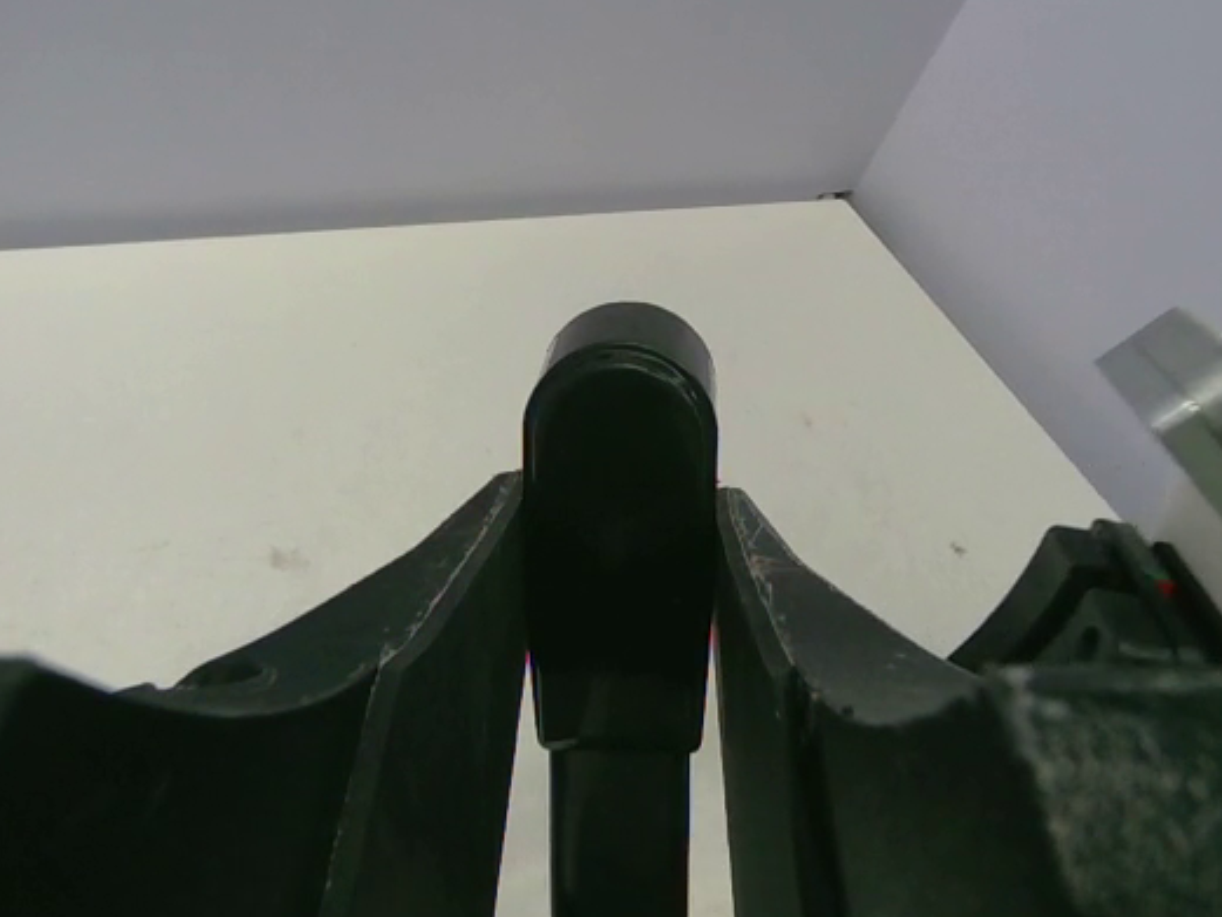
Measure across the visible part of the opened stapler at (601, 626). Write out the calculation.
Real size ≈ 1.7 cm
Edges: (526, 628), (709, 625)
Size in the image = sqrt((709 - 526)^2 + (628 - 625)^2) = 183 px
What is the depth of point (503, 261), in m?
0.706
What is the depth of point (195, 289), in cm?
58.9
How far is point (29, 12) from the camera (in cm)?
47.6
